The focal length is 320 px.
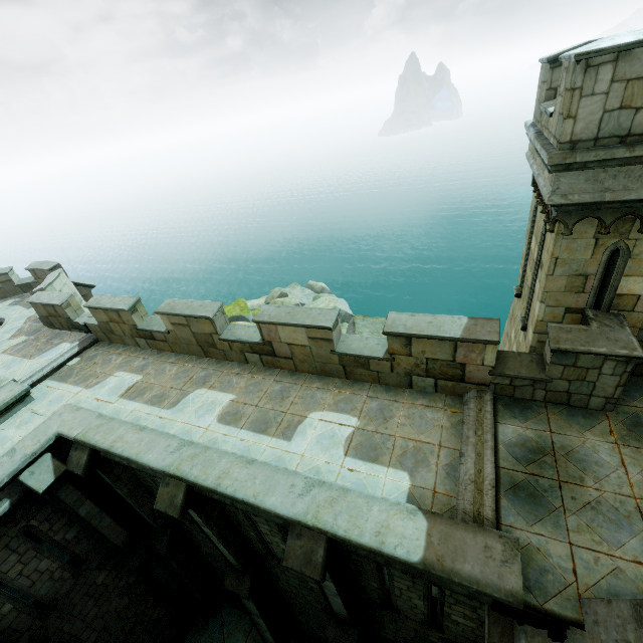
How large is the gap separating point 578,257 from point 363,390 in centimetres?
531

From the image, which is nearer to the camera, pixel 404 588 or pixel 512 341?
pixel 404 588

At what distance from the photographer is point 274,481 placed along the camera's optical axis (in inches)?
239

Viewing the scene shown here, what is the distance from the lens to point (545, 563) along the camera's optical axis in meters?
4.64

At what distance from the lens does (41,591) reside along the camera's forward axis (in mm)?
8594

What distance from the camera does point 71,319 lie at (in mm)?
12945

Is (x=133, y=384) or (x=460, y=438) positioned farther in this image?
(x=133, y=384)

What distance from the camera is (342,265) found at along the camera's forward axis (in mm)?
70188

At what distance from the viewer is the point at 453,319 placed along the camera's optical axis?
6965 mm

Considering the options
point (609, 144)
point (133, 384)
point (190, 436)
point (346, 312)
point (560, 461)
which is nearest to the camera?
point (609, 144)

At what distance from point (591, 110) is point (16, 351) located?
739 inches

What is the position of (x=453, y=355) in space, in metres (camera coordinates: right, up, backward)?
(2.86, -0.73, -6.97)

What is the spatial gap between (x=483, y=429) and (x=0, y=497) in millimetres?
10966

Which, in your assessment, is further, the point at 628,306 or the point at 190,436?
the point at 190,436

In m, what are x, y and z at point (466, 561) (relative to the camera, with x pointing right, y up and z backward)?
(2.05, -3.39, -4.55)

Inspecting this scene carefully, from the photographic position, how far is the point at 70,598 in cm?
928

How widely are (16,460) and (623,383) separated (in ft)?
43.2

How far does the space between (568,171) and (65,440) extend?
12688 mm

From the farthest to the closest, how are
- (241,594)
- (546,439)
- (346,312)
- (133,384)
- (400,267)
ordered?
1. (400,267)
2. (346,312)
3. (133,384)
4. (241,594)
5. (546,439)

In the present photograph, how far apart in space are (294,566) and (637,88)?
8849 mm

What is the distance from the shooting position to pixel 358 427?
292 inches

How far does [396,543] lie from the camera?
192 inches

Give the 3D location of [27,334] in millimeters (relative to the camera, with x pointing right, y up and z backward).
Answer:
(-12940, -553, -14156)
